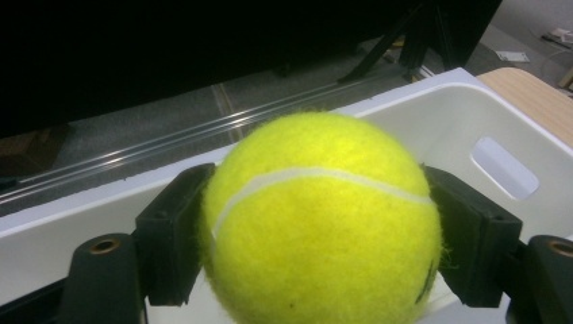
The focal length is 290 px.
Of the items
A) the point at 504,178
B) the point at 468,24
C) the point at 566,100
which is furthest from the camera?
the point at 468,24

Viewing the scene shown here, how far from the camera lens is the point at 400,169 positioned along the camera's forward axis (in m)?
0.056

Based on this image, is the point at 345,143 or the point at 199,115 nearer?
the point at 345,143

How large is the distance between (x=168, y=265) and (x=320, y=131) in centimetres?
4.3

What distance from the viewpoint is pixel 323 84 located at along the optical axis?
4.542ft

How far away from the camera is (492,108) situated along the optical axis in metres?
0.166

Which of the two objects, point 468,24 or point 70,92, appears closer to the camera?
point 70,92

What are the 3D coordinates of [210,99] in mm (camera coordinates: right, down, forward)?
(-346, -287, 1342)

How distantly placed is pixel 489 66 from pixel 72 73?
5.657 ft

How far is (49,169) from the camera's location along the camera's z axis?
1.091 metres

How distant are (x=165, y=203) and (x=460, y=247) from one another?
7.2 centimetres

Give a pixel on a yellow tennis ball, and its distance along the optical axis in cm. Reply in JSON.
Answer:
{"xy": [320, 223], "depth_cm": 4.9}

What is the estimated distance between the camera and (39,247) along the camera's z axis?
0.130 meters

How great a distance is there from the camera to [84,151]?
1.168 meters

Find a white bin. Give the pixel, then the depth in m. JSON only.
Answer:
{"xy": [419, 115], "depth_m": 0.177}

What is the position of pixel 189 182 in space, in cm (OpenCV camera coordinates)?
(-2.6, 0.6, 7.8)

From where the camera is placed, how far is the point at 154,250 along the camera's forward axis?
2.47 inches

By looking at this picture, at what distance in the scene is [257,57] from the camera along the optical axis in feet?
3.644

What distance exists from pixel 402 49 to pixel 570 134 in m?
1.168
